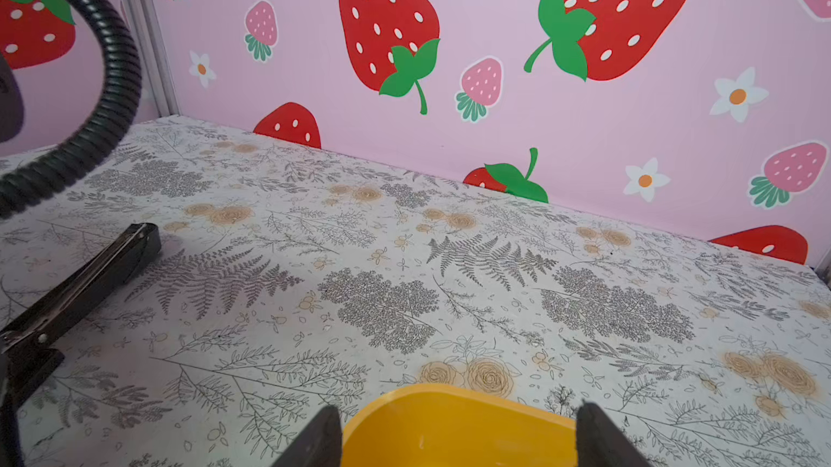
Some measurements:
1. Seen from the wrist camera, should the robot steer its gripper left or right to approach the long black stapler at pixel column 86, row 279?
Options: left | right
left
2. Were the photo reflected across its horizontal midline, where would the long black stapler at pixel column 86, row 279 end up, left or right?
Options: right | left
left
